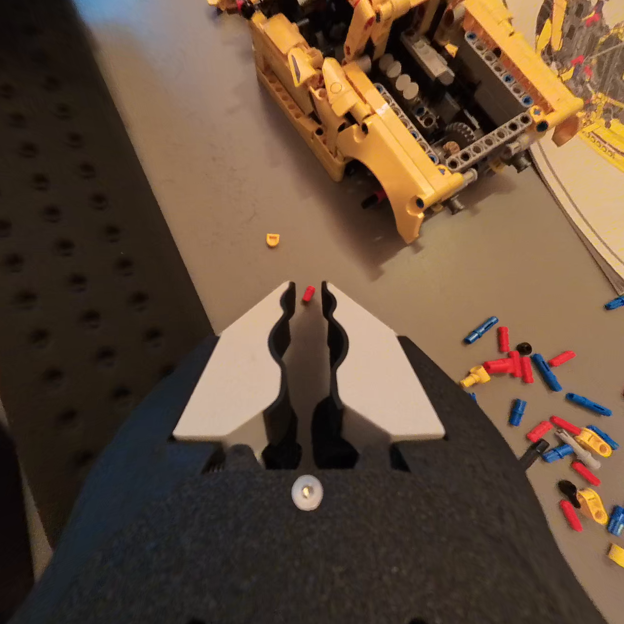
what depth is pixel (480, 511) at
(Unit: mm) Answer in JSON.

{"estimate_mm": 50}

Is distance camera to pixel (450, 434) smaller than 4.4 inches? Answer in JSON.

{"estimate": true}

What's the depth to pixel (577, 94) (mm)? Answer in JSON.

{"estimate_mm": 182}

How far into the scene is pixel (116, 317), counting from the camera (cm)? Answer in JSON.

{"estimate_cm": 13.8}

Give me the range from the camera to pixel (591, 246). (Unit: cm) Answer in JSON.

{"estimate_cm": 17.4}

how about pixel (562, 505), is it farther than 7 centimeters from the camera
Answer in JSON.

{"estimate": true}

